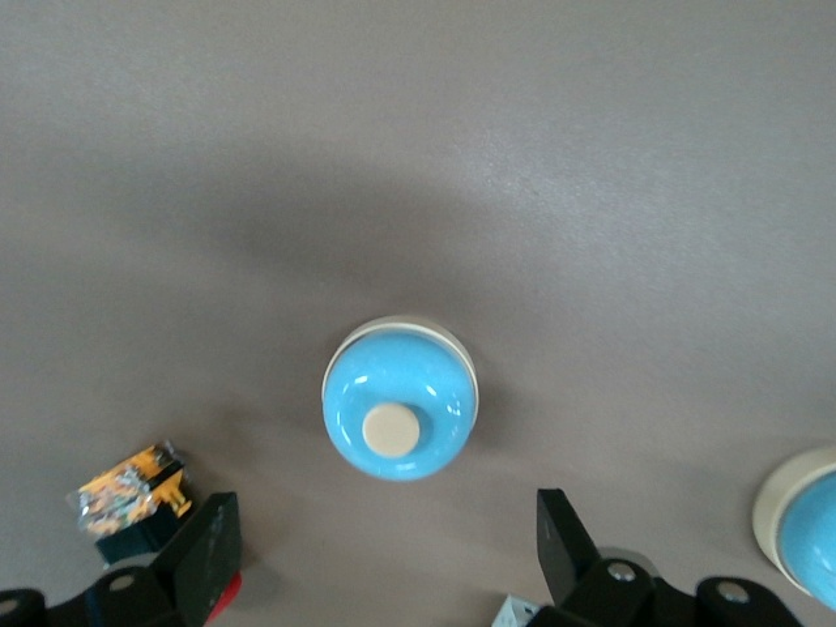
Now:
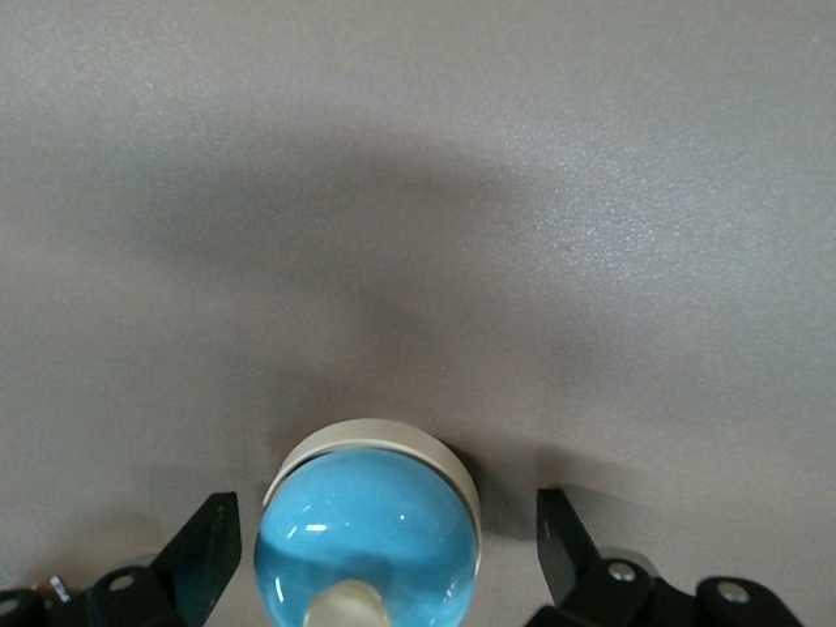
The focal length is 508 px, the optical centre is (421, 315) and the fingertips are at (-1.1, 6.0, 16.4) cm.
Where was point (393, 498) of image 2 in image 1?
[419, 358]
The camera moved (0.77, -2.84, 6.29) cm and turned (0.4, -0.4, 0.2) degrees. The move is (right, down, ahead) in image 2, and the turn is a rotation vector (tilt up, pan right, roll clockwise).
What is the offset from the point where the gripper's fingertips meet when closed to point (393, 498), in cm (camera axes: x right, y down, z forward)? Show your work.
Match in image 1: (419, 358)
Lens distortion: small
With the camera's turn undone = (419, 358) rotated by (-0.4, 0.4, -0.2) degrees = (423, 362)
Shift in y = 362 - 498 = -136 px
Pixels from centre = 362 - 315 = 47 px
Depth = (focal length * move down - pixels from centre * move ahead) / shift = (508 * (-2.84) - 47 * 6.29) / (-136) = (-1442.72 - 295.63) / (-136) = -1738.35 / (-136) = 12.8 cm
Right of the camera = (x - centre x) * depth / focal length = (393 - 421) * 12.8 / 508 = -0.7 cm
Down from the camera = (y - centre y) * depth / focal length = (498 - 315) * 12.8 / 508 = 4.6 cm
From the fingertips = (right, down, depth) - fingertips = (-0.7, 4.6, 12.8) - (-1.1, 6.0, 16.4) = (0.4, -1.4, -3.6) cm
If I closed now, would that point be between the fingertips? maybe
